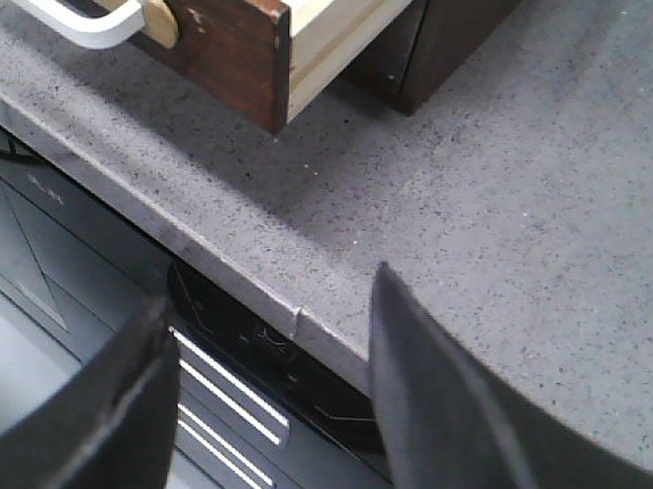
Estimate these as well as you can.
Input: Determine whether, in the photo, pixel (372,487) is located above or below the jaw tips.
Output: below
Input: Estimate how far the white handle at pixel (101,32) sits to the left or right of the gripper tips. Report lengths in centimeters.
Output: 7.8 left
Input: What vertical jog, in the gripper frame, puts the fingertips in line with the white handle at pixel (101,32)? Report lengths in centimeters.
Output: 2.2 up
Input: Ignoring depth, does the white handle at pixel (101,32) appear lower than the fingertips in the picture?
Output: no
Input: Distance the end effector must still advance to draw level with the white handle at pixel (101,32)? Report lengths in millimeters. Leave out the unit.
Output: 199
